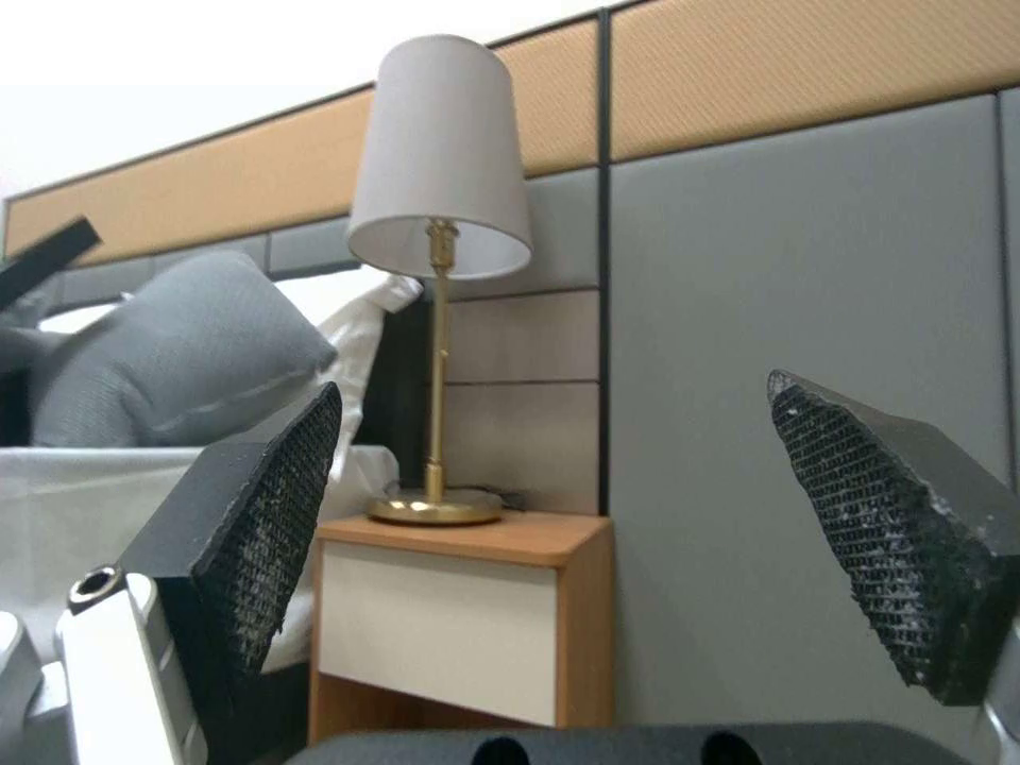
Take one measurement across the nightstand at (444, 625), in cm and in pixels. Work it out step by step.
Physical size ≈ 44.4 cm
Edges: (314, 630), (613, 620)
Apparent size = √((613 − 314)² + (630 − 620)²) = 299 px
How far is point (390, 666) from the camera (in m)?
0.69
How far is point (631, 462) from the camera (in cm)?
84.8
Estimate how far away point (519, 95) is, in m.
0.98
